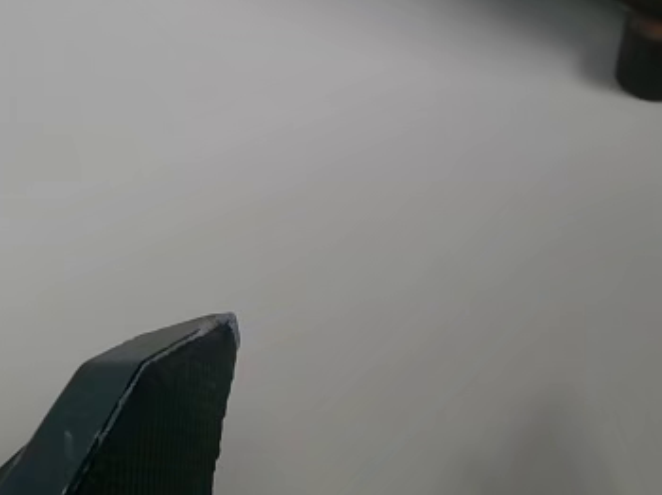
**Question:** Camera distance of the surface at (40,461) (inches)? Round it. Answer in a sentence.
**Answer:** It's 3 inches away.

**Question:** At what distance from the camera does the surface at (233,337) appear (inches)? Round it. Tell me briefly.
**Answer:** 4 inches, roughly.

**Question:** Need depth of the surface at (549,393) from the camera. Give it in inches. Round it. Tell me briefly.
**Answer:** 6 inches from the camera.

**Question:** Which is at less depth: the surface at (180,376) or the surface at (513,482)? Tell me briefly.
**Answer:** the surface at (180,376)

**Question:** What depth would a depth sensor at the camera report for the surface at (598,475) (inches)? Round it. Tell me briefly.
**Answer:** Close to 5 inches.

